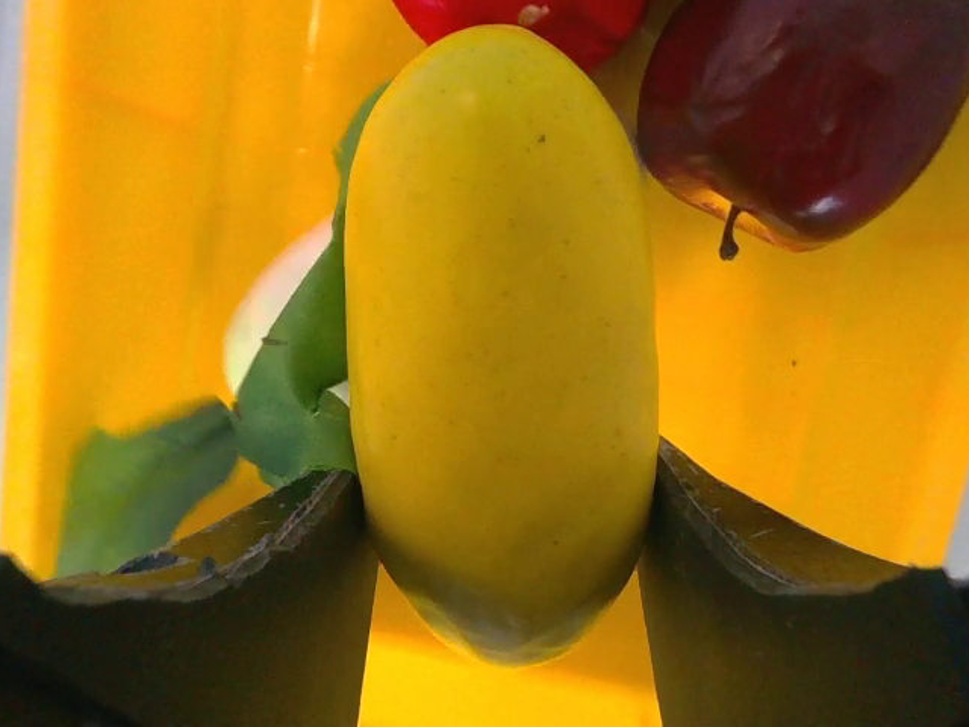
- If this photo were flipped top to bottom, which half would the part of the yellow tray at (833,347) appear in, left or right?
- Right.
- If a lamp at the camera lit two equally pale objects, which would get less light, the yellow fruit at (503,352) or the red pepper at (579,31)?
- The red pepper.
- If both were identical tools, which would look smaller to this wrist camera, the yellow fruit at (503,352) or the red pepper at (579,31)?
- The red pepper.
